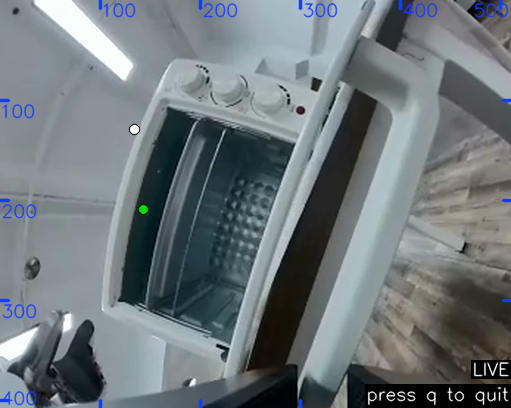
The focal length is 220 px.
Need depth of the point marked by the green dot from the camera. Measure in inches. The camera is separated from the point marked by the green dot by 14.6 inches.
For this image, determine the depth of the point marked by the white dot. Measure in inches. The estimated depth of the point marked by the white dot from the camera is 132.9 inches.
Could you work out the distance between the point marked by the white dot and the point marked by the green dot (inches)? Measured point to point, the point marked by the white dot and the point marked by the green dot are 142.0 inches apart.
